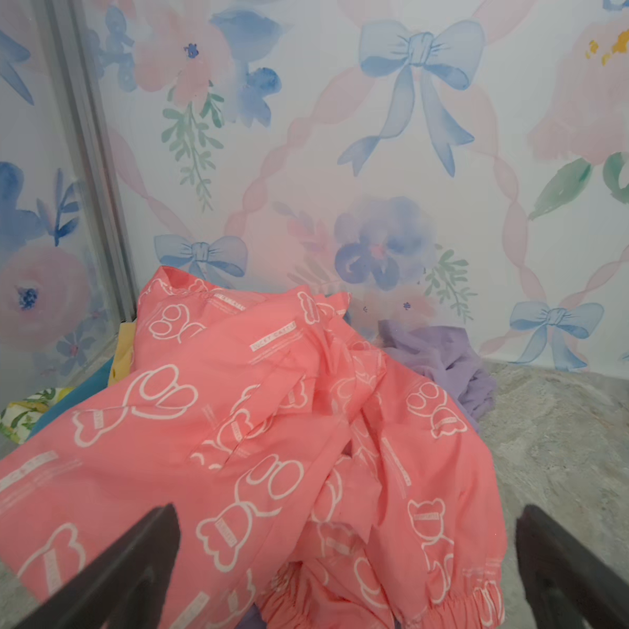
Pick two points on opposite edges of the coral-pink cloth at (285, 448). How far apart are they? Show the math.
Real span ≈ 30.2 cm
Edges: (20, 448), (486, 448)
Span in pixels = 486 - 20 = 466 px
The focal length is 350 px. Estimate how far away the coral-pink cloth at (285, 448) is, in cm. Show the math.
Distance = focal length × real span / span in pixels = 350 × 30.2 / 466 = 22.7 cm
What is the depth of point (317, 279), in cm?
55.7
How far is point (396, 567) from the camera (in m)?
0.242
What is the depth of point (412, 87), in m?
0.430
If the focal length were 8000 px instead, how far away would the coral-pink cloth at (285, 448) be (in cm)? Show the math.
Distance = focal length × real span / span in pixels = 8000 × 30.2 / 466 = 518.5 cm
